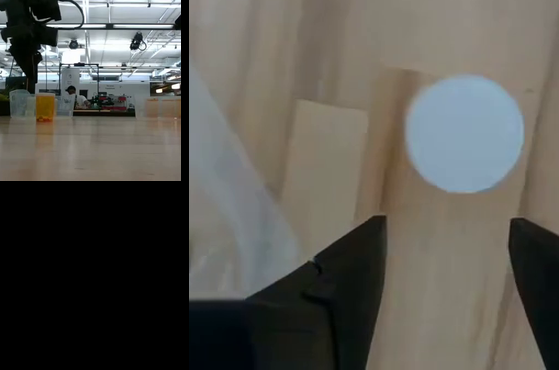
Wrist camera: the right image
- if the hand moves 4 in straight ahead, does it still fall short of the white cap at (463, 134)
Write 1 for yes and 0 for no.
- 0
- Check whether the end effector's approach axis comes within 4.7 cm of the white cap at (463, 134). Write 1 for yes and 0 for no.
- 1
